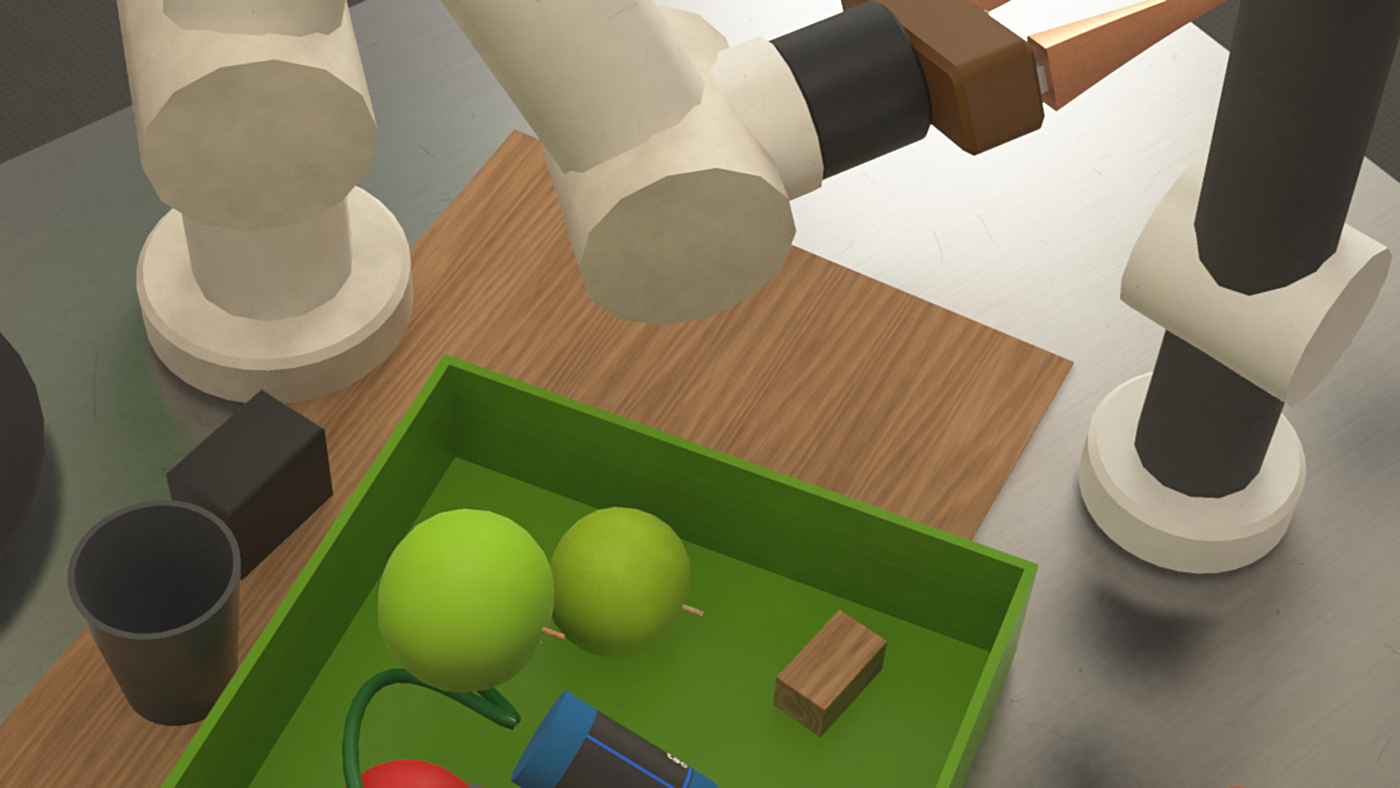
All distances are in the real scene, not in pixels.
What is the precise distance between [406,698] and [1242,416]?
1.348ft

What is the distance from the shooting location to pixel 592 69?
106.1cm

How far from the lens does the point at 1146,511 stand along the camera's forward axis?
3.718ft

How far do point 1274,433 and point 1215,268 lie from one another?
0.172 m

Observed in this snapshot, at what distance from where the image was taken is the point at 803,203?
130.5 centimetres

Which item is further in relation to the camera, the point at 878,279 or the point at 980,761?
the point at 878,279

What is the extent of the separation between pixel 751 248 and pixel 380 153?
28.3 centimetres

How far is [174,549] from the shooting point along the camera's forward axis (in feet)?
3.485

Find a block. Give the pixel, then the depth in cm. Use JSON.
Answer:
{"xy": [829, 673], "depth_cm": 107.3}

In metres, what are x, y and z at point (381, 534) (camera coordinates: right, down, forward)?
(-0.151, 0.067, 1.108)

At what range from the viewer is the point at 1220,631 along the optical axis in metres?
1.132

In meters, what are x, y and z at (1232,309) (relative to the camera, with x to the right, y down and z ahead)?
(0.234, -0.037, 1.028)

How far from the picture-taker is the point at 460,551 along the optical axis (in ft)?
3.256

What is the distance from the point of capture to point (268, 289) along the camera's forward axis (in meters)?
1.167

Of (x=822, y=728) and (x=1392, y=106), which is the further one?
(x=1392, y=106)

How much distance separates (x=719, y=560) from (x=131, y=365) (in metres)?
0.326

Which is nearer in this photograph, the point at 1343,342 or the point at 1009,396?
the point at 1343,342

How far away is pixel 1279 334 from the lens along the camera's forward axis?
101.8cm
